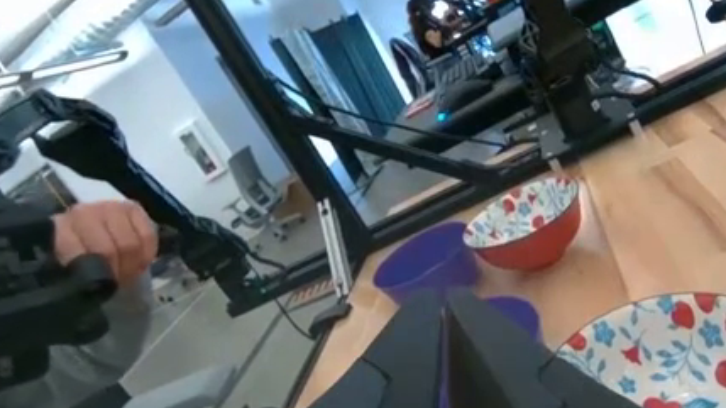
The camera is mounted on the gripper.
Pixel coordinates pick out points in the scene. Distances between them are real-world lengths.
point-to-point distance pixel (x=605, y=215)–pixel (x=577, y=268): 8.7 centimetres
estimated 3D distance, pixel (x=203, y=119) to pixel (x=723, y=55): 417.1 centimetres
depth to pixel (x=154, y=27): 433.1 centimetres
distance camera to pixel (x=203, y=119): 445.1 centimetres
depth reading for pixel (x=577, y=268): 47.8 centimetres
